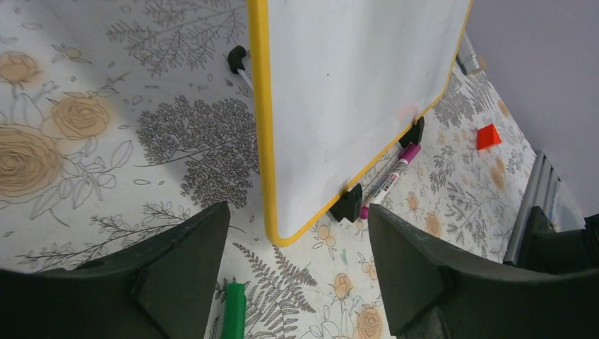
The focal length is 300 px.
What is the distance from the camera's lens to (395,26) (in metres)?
0.209

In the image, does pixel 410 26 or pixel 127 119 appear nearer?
pixel 127 119

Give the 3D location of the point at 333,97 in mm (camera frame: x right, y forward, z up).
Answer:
(18, 175, 43)

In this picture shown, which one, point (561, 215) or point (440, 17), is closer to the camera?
point (440, 17)

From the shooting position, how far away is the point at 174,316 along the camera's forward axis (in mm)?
87

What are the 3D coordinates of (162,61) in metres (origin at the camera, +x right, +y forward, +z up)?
(-0.101, 0.219, 0.081)

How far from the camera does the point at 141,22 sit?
0.722ft

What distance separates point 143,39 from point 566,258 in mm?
549

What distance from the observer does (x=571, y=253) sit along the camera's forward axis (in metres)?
0.400

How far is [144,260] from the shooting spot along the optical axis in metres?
0.079

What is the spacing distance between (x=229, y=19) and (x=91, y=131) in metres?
0.159

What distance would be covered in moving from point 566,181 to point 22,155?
2.899 ft

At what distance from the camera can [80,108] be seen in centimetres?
17.8

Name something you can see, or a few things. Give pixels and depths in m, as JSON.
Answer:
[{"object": "green cap", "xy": [233, 311], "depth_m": 0.179}]

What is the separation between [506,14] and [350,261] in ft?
2.044

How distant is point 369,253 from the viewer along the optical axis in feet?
0.881

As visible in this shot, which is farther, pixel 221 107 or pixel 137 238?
pixel 221 107

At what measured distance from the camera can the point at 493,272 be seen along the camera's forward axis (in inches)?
2.61
